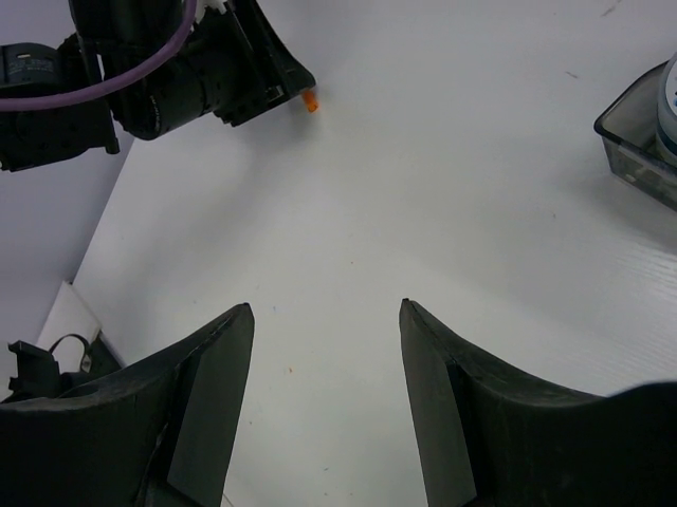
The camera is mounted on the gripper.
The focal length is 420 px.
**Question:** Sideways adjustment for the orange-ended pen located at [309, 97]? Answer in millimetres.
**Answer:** left by 27mm

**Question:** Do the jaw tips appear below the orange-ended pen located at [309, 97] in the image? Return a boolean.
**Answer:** true

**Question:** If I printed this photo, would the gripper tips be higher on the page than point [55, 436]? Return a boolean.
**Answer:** true

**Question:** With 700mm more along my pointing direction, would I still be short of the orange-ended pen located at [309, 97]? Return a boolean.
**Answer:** false

